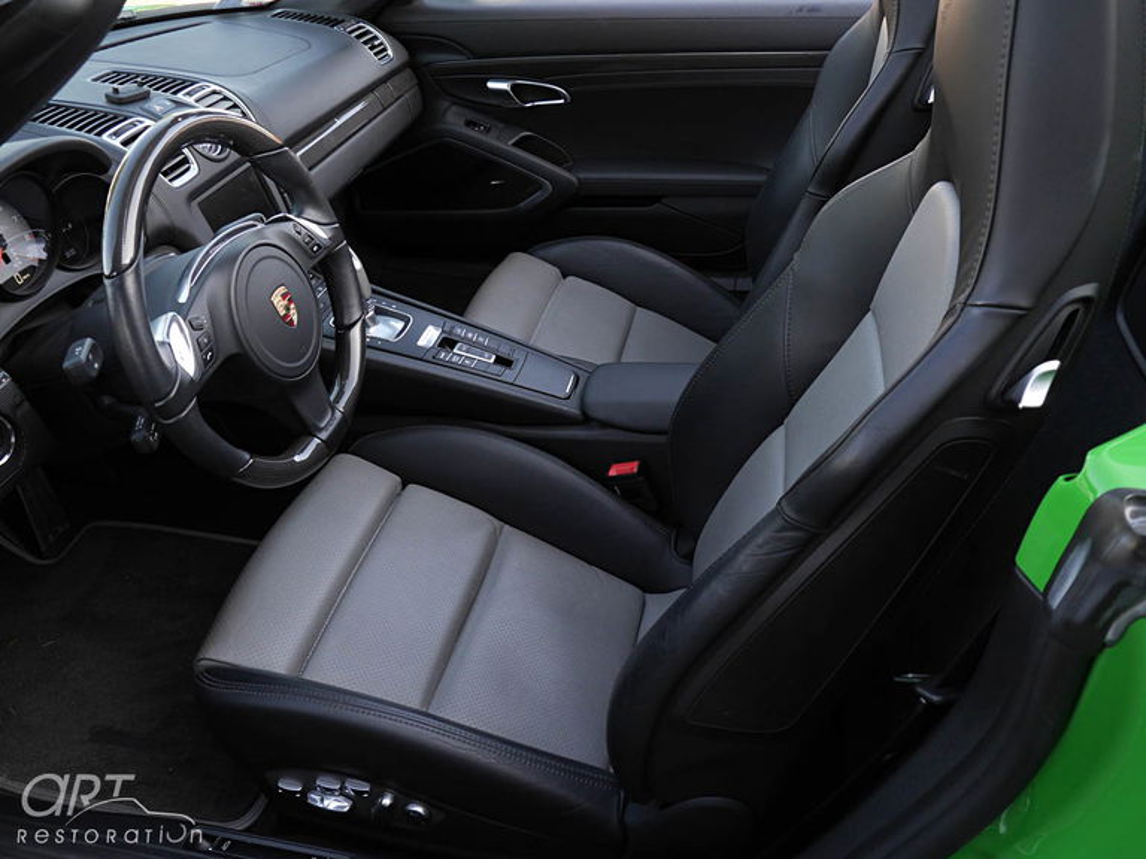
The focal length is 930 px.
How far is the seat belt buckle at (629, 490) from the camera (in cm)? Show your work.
Endpoints: (627, 460), (651, 514)
True size ≈ 8.2 cm
Size in the image = √((651 − 627)² + (514 − 460)²) = 59 px
Depth = focal length × true size / size in the image = 930 × 8.2 / 59 = 129.3 cm
